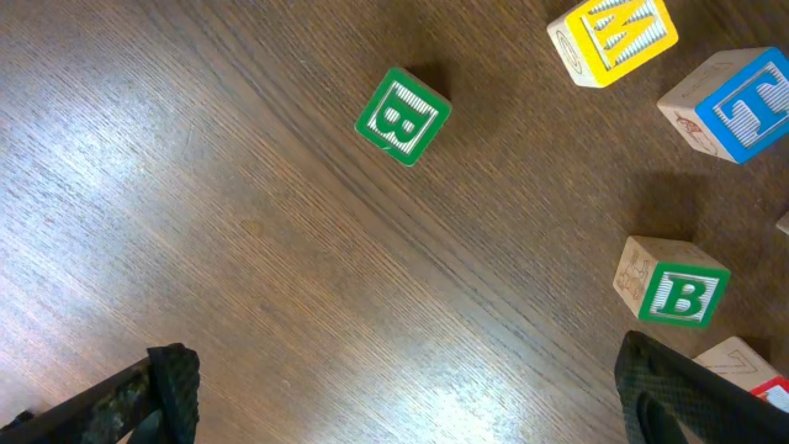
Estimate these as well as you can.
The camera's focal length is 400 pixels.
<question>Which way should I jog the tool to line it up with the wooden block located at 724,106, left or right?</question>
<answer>Right.</answer>
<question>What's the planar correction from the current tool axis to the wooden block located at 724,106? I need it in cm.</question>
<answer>12.2 cm right / 4.6 cm up.</answer>
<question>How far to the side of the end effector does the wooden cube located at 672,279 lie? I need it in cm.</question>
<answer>12.1 cm right.</answer>
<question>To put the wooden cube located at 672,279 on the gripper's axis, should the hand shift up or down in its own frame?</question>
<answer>Down.</answer>
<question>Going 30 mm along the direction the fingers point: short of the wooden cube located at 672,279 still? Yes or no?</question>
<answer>Yes.</answer>
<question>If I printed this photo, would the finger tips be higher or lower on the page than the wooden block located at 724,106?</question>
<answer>Lower.</answer>
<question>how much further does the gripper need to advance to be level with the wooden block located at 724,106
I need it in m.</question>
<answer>0.080 m.</answer>
